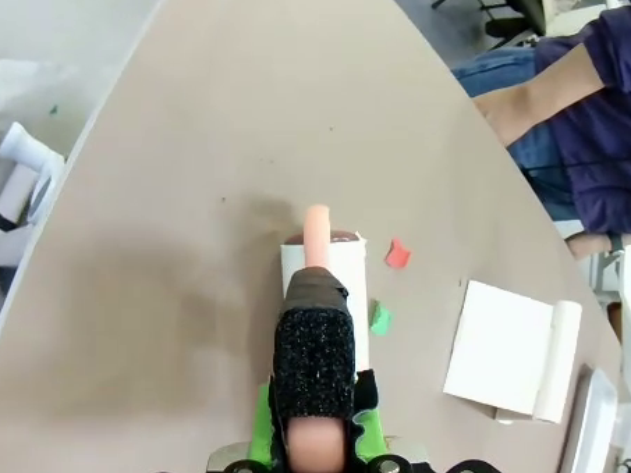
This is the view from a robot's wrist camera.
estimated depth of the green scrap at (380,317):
34.2 cm
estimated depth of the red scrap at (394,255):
36.0 cm
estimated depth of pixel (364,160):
33.8 cm
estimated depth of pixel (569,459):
67.9 cm
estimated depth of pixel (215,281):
25.1 cm
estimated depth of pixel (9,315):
17.7 cm
